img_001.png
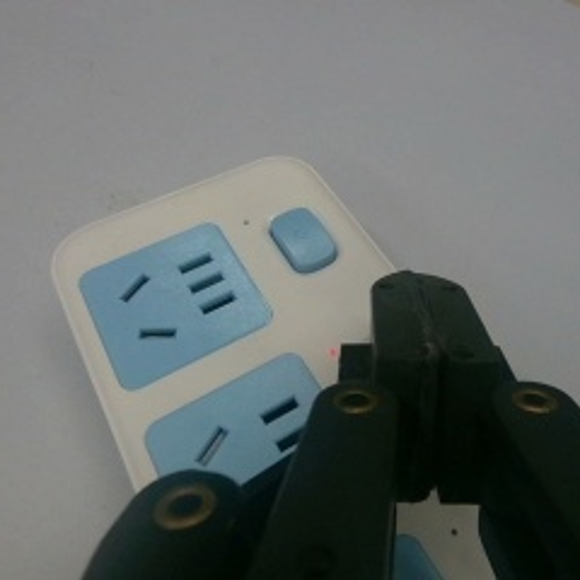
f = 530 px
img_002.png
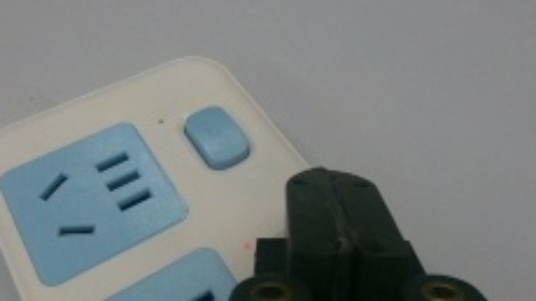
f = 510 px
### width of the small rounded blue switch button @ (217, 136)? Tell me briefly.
Probably around 0.013 meters.

